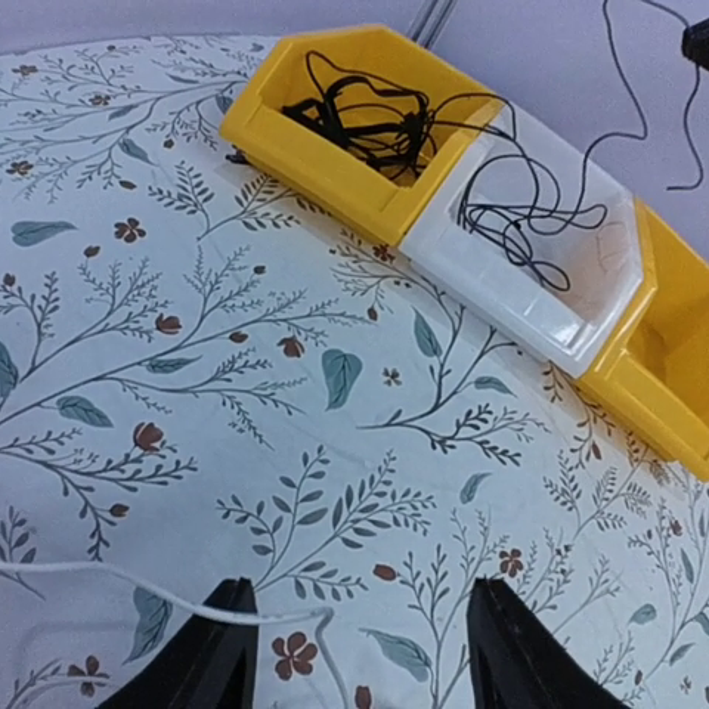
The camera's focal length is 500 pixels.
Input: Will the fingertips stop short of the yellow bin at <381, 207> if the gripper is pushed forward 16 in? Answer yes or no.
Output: No
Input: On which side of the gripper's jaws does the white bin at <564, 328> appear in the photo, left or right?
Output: Right
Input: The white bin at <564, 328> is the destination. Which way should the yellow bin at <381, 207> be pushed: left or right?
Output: Right
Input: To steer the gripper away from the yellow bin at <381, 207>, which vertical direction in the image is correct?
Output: Down
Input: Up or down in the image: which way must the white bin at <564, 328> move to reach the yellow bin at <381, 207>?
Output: Up
